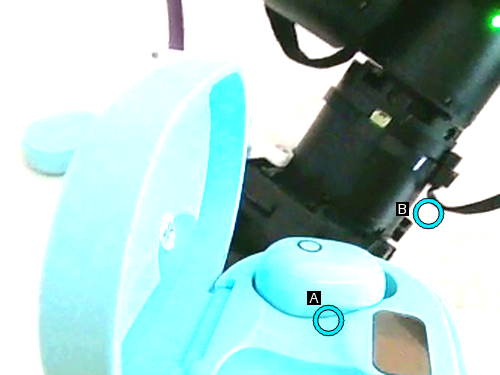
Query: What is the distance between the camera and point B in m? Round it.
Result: Roughly 0.47m.
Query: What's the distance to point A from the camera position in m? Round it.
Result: Roughly 0.09m.
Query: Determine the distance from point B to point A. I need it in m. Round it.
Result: Roughly 0.41m.
